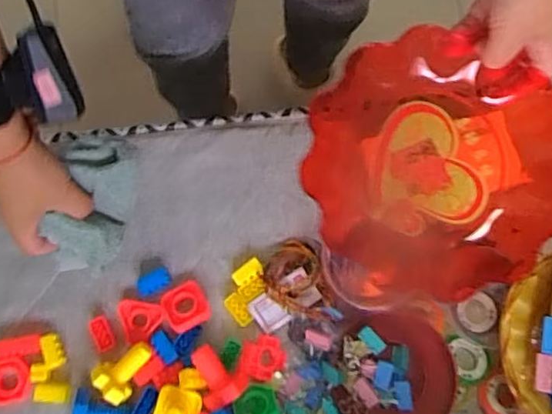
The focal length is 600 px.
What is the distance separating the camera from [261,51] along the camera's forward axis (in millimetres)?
1118

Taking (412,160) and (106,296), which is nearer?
(412,160)

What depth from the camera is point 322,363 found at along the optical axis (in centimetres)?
59.2

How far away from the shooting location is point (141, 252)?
637 millimetres

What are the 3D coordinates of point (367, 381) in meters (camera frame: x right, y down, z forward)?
(0.085, 0.162, 0.574)

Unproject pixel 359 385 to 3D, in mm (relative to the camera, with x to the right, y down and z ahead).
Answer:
(78, 167, 574)

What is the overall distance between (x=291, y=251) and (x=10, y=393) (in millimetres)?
317

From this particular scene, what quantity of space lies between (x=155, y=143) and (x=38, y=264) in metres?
0.179

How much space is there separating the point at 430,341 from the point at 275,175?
0.232 metres

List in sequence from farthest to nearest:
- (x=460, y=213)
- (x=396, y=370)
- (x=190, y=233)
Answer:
(x=190, y=233), (x=396, y=370), (x=460, y=213)

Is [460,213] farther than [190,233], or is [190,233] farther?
[190,233]

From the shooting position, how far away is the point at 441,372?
565 millimetres

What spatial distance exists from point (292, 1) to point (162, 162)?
355 mm

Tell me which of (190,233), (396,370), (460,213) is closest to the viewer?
(460,213)

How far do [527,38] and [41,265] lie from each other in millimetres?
509

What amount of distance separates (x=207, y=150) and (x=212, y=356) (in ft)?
0.718

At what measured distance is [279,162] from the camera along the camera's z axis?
65.9 centimetres

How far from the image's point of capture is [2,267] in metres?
0.635

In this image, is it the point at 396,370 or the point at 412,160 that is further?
the point at 396,370

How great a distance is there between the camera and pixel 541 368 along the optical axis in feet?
1.779

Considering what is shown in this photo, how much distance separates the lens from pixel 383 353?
1.921ft

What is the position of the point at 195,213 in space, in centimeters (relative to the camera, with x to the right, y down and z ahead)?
(-8.7, 0.6, 64.7)

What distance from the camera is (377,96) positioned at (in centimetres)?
50.3
